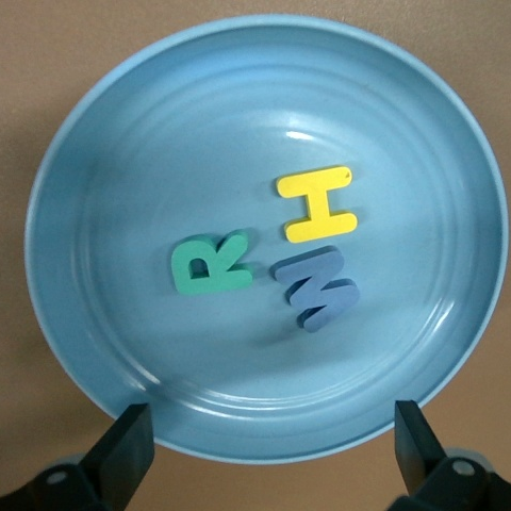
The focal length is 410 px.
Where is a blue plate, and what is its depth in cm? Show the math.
Location: (175, 149)
Endpoints: (26, 238), (507, 238)
Apparent size = 507 - 26 = 481 px
True size ≈ 19.1 cm
Distance from the camera = focal length · true size / apparent size = 410 · 19.1 / 481 = 16.3 cm
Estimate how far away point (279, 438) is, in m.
0.211
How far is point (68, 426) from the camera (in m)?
0.211
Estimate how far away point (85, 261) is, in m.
0.172
